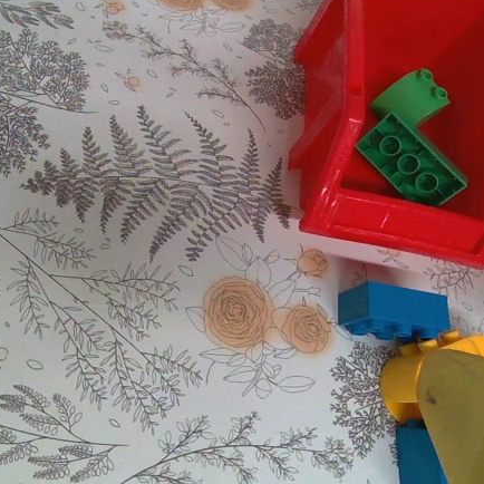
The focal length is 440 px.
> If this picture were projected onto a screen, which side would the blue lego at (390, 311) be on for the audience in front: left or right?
right
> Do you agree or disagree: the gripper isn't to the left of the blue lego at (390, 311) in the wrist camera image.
disagree
